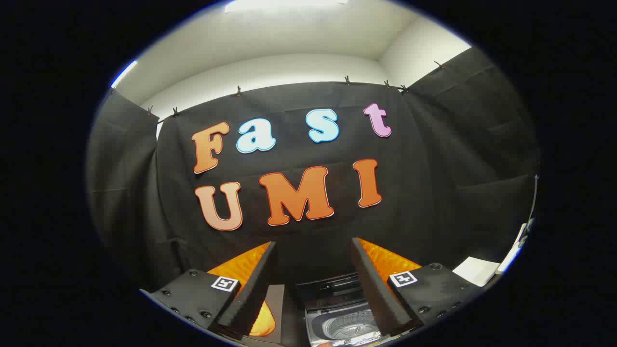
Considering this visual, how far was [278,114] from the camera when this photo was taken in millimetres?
905

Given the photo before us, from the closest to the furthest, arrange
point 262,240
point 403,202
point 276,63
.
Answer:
point 262,240 → point 403,202 → point 276,63

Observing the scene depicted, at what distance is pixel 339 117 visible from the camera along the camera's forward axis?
969 mm

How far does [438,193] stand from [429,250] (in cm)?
59.1

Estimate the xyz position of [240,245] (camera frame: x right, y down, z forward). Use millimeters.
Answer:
(-422, 468, 748)

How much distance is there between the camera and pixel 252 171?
824 millimetres

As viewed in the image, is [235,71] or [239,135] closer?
[239,135]

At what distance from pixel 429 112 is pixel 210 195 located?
187.2 centimetres

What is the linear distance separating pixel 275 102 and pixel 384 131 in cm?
81.1

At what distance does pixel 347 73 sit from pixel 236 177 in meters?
1.492

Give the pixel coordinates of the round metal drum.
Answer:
(349, 326)

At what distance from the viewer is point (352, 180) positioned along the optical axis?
90.0cm

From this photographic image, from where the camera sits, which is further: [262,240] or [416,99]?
[416,99]

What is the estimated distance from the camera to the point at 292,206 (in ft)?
2.697

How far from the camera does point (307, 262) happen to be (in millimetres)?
782

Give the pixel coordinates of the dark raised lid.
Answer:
(332, 285)

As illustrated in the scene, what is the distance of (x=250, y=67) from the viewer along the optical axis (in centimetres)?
103.8

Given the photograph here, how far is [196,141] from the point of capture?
79.0cm

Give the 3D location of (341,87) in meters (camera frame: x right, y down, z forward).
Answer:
(0.227, -0.801, 1.031)
